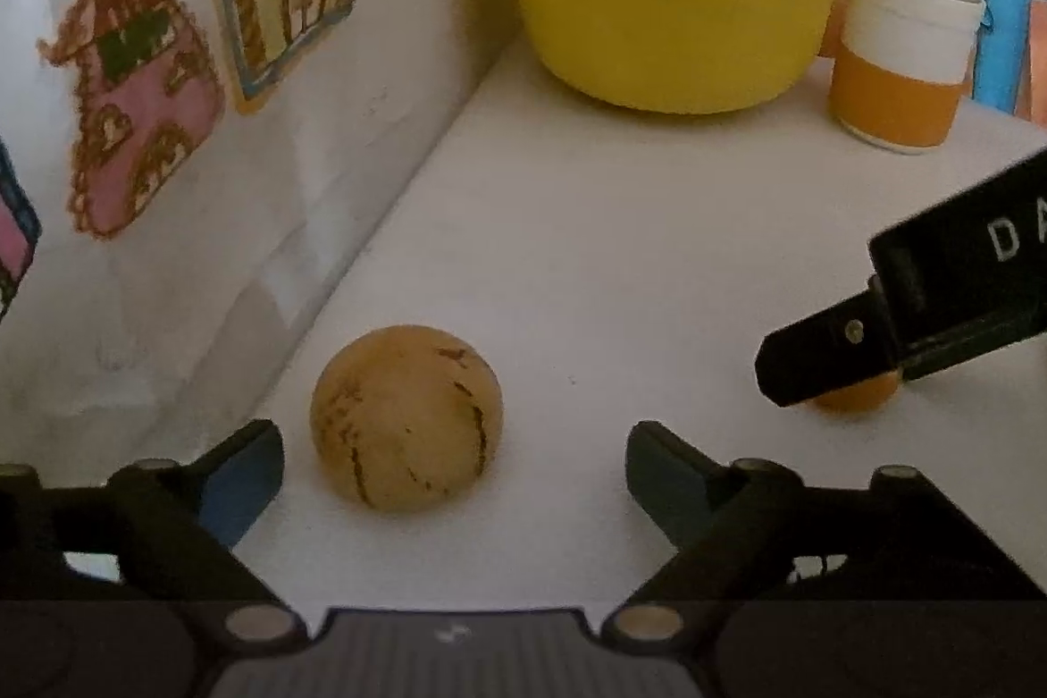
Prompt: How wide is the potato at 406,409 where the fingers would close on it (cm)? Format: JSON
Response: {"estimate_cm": 4.4}

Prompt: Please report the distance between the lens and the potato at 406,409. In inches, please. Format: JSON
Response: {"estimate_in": 5.6}

